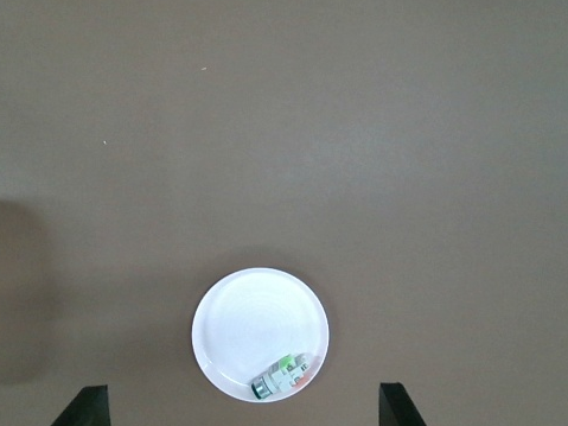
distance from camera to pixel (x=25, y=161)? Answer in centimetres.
61.7 centimetres
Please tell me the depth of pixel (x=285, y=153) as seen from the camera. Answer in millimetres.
625 millimetres
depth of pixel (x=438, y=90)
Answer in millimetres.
627 millimetres
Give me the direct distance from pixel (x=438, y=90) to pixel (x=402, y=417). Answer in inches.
22.7 inches
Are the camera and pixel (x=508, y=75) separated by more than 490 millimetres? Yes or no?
yes
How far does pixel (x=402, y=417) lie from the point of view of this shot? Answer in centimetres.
12.4 centimetres
